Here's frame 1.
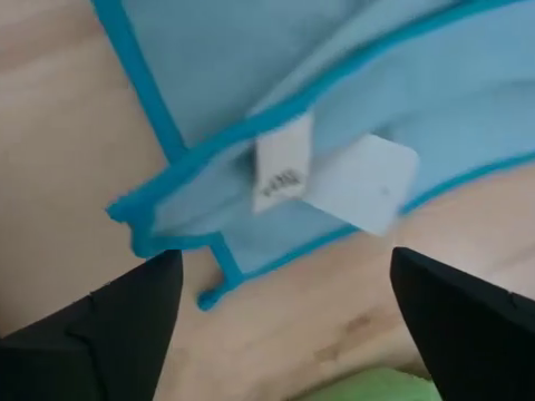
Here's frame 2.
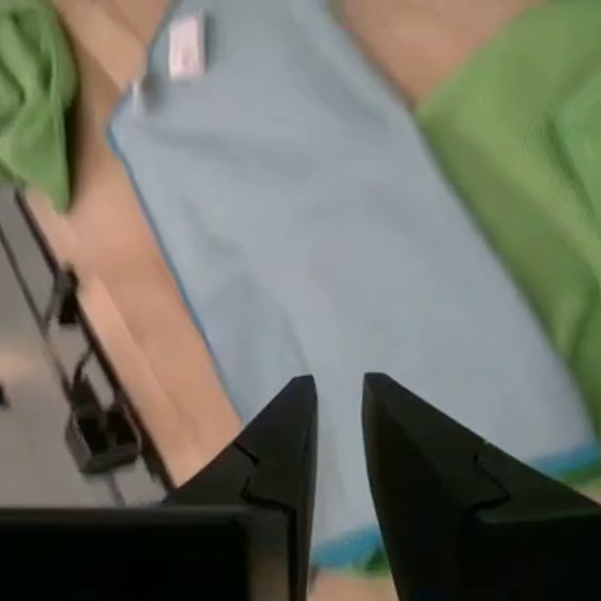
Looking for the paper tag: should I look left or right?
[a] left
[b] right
a
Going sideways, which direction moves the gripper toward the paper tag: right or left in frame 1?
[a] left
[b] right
b
